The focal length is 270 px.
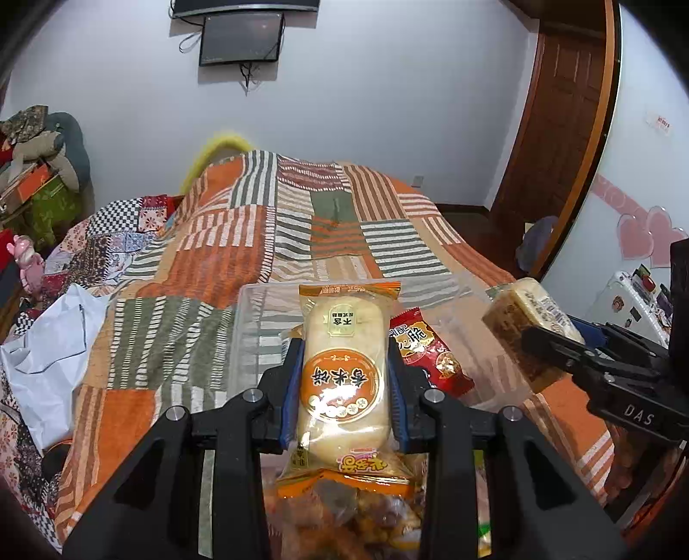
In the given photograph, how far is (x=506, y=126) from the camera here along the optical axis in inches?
63.57

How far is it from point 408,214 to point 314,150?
40.51 inches

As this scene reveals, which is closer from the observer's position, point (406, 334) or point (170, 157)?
point (406, 334)

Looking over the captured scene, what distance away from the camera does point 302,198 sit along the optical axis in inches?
22.84

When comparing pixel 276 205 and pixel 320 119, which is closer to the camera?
pixel 276 205

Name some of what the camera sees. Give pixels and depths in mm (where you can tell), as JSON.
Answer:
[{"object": "clear plastic bin", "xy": [259, 315]}, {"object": "red snack packet", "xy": [426, 349], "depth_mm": 247}, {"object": "orange-and-cream rice cracker packet", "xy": [345, 366], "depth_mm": 92}, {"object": "striped patchwork bedspread", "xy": [181, 336], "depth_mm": 243}, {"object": "white bag", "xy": [48, 345]}]

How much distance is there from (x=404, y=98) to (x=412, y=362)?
1.624 meters

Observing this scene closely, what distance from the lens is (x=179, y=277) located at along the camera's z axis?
37.0 centimetres

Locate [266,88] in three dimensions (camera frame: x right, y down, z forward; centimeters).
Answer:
(-40.5, -97.8, 106.1)

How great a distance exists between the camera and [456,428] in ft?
0.198

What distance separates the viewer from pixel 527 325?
0.452 ft

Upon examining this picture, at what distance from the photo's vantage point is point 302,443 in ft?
0.252

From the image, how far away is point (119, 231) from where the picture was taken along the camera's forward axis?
627 mm

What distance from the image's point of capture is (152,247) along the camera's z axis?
43.3 cm

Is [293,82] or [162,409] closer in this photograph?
[162,409]

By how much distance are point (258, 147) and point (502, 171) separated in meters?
1.935

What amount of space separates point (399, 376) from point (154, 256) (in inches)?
19.64

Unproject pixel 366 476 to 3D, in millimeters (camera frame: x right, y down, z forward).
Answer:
(7, 67, 71)
